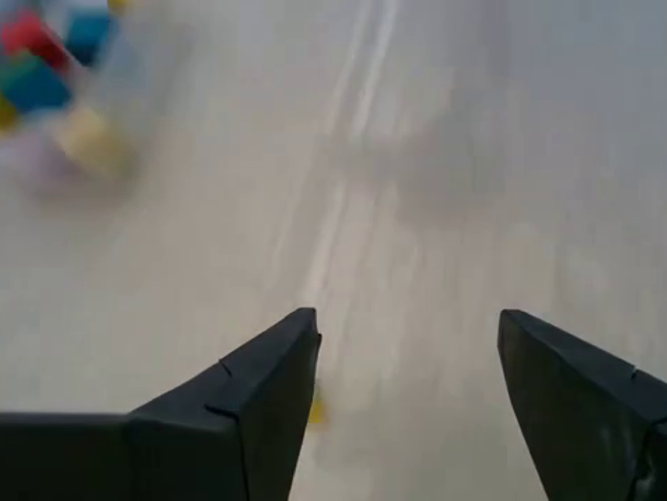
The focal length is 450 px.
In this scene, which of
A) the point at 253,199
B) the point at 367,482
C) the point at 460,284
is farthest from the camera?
the point at 253,199

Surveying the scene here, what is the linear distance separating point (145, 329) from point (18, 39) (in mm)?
221

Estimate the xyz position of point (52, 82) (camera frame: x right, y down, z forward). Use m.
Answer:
(-0.177, -0.105, 0.291)

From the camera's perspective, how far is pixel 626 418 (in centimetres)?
5.9

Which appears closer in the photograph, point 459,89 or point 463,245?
point 463,245

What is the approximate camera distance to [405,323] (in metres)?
0.251

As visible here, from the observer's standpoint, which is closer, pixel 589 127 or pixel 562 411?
pixel 562 411

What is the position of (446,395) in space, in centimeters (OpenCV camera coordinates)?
(6.0, 7.7, 23.5)

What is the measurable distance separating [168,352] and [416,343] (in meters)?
0.142

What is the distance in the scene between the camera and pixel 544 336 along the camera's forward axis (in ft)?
0.281

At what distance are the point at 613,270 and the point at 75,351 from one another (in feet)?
1.035

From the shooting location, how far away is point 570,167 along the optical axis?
0.269 m

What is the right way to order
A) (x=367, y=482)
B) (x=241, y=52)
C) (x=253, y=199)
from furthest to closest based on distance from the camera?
(x=241, y=52) > (x=253, y=199) > (x=367, y=482)

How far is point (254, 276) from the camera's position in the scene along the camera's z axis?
273 mm

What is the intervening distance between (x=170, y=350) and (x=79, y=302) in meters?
0.068

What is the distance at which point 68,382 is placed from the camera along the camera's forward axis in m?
0.266

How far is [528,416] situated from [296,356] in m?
0.048

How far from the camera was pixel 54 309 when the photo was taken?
0.283 meters

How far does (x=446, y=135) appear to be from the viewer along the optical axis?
28.8cm

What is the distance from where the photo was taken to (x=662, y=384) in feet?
0.214

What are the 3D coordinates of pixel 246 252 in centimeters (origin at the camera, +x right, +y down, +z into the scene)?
(-5.3, 0.1, 27.9)

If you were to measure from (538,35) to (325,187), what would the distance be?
184 millimetres

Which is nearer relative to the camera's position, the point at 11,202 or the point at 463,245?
the point at 463,245
